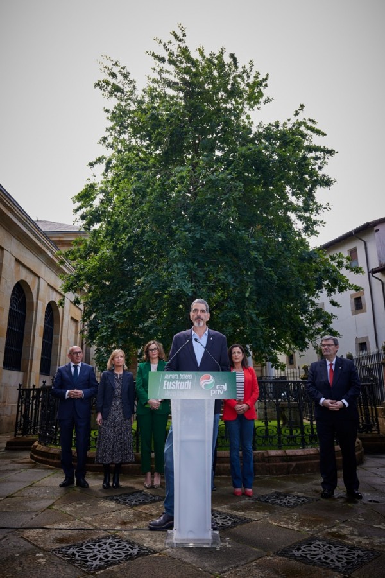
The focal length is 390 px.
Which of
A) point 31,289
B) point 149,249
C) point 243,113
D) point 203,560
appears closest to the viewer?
point 203,560

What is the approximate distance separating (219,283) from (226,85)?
647cm

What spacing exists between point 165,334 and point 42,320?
10.3 metres

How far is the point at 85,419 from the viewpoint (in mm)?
6543

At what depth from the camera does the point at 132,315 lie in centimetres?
1048

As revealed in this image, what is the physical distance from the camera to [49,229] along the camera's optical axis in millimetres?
25031

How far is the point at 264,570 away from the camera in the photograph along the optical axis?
3.18 meters

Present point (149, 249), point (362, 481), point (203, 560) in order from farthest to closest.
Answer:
point (149, 249) → point (362, 481) → point (203, 560)

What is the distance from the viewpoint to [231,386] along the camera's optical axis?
360 centimetres

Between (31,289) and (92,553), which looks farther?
(31,289)

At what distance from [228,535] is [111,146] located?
1376cm

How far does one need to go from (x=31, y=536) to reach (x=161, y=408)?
8.76ft

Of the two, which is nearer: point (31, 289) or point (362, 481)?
point (362, 481)

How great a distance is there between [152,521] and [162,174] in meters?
9.11

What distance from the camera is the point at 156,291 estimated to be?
980 cm

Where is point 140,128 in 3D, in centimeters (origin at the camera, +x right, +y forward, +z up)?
(-164, 1252, 511)

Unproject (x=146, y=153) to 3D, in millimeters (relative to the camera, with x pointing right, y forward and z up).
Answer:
(-1480, 12703, 4379)

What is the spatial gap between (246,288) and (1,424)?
1071 cm

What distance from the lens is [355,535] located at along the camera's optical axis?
395 centimetres

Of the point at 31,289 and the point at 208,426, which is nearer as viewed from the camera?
the point at 208,426

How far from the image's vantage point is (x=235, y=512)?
190 inches

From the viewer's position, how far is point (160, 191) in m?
10.1

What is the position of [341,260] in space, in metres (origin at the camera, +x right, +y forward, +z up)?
(5.09, 13.49, 0.98)
